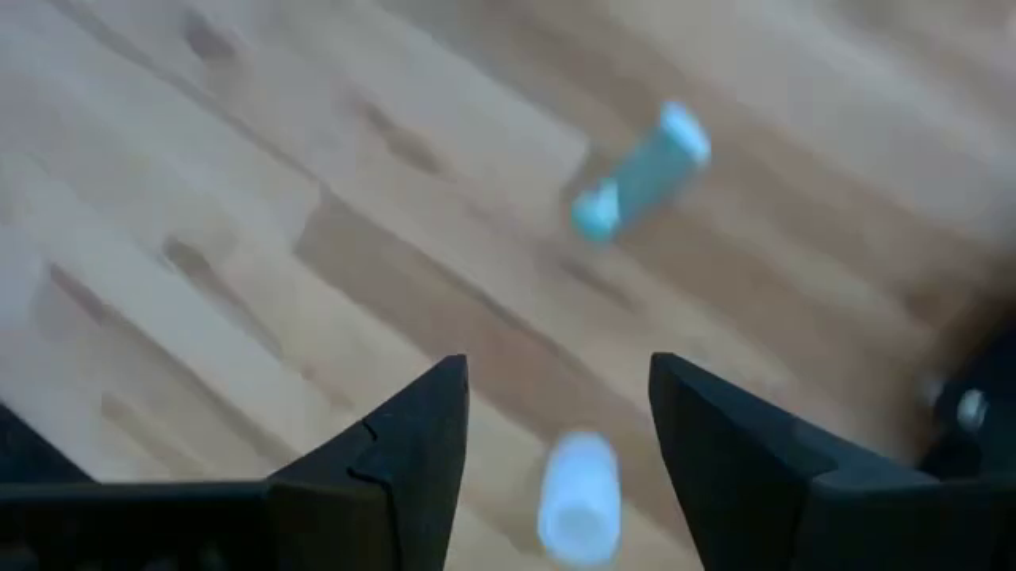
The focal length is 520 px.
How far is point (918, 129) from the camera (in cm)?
22.4
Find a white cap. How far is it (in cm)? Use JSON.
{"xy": [580, 502], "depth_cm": 19.4}
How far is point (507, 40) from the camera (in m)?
0.248
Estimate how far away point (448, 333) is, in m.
0.264
